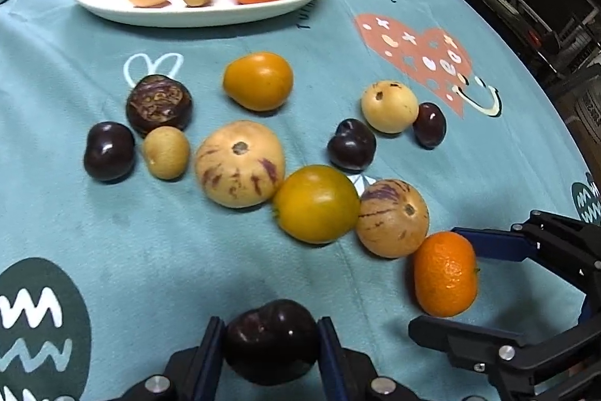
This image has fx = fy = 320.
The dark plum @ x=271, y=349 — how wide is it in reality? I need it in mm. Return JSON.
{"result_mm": 35}
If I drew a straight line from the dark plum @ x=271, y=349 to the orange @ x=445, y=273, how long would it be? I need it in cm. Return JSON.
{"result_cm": 9.4}
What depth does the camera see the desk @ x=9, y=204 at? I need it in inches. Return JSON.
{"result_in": 5.6}
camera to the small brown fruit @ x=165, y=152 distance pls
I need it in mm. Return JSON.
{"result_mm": 149}
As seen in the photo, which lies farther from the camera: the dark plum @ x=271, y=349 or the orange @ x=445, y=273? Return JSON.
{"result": "orange"}
